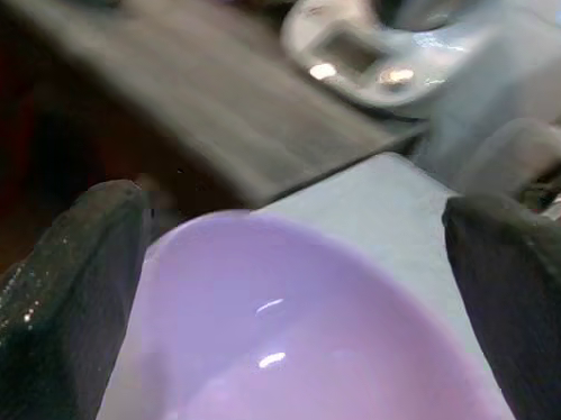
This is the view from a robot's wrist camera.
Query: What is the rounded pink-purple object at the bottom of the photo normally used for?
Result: holding food
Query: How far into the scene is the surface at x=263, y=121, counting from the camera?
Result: 48.5 cm
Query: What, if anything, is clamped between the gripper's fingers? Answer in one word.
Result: Nothing
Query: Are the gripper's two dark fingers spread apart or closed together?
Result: The two fingers are spread apart.
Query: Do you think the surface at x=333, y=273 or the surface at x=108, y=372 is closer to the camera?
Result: the surface at x=108, y=372
